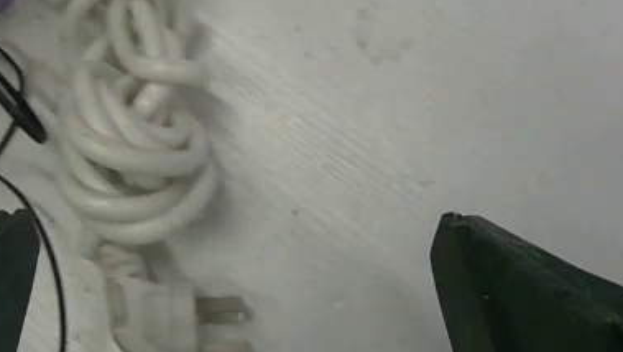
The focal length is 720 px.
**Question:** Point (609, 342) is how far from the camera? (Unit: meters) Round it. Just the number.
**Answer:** 0.09

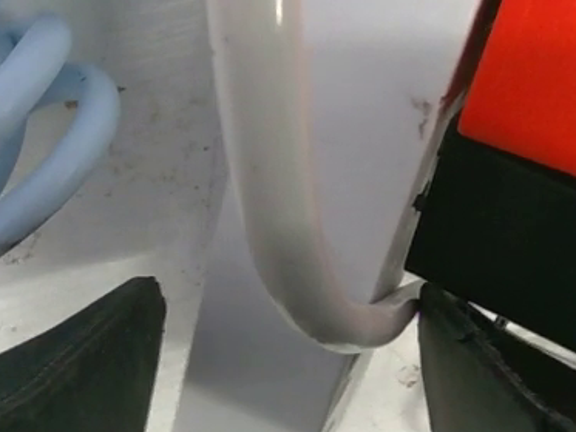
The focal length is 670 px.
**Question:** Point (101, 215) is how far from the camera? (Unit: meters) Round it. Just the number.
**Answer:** 0.16

